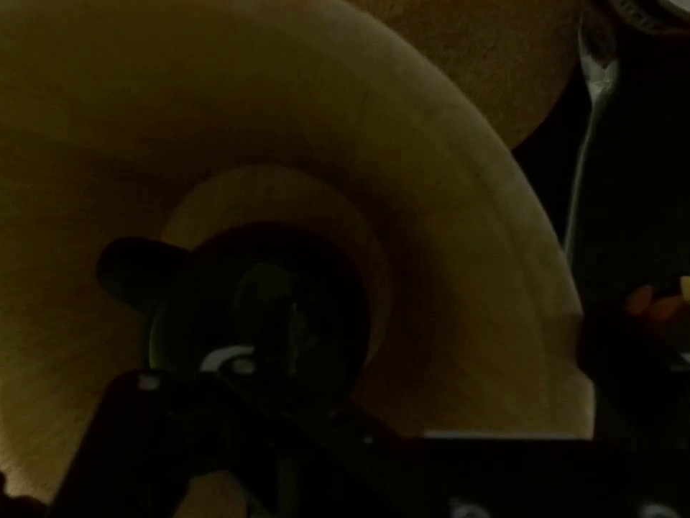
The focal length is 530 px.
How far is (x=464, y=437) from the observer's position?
9.7cm

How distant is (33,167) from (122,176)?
47 millimetres

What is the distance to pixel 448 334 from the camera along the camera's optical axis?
0.797ft

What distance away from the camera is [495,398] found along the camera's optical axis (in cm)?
20.1

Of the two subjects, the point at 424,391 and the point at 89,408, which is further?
the point at 89,408

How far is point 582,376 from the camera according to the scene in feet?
0.519

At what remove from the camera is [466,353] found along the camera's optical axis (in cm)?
22.5

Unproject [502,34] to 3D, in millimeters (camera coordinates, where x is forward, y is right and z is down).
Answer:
(273, 80, -115)

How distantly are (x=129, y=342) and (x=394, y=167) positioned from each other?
218 millimetres

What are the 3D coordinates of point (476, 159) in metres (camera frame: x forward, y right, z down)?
(0.149, 0.037, -0.028)

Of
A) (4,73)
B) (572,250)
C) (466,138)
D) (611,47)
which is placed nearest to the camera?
(466,138)

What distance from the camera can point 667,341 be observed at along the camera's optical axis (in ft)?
0.971

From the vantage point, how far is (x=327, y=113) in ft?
0.649

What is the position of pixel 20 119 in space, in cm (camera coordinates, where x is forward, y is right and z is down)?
(21.8, -13.6, -5.8)

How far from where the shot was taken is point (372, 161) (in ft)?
0.696

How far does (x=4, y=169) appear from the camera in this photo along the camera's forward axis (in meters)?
0.235

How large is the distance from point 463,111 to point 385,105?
2.4 centimetres

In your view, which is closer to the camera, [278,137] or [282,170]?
[278,137]

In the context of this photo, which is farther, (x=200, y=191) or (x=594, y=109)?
(x=200, y=191)

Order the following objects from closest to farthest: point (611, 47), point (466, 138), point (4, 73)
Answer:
point (466, 138)
point (4, 73)
point (611, 47)

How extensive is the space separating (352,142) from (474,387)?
0.368 ft

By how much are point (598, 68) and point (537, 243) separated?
15.5 centimetres

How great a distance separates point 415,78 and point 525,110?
0.154 metres
